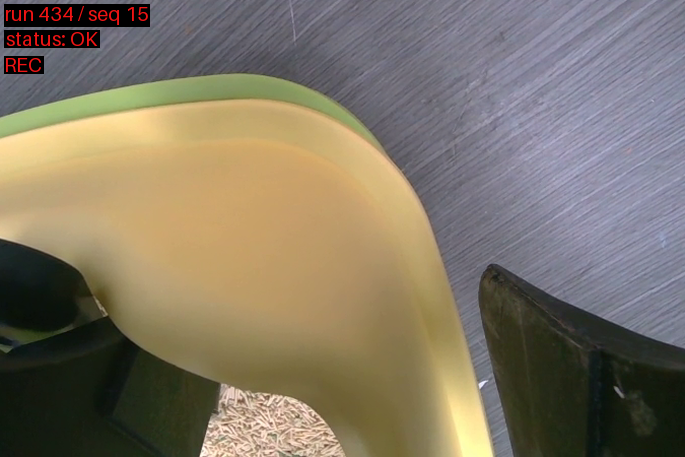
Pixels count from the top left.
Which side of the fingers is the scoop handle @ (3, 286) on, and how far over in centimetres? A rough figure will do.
Left 7cm

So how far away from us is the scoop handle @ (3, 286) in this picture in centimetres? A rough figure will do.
About 9cm

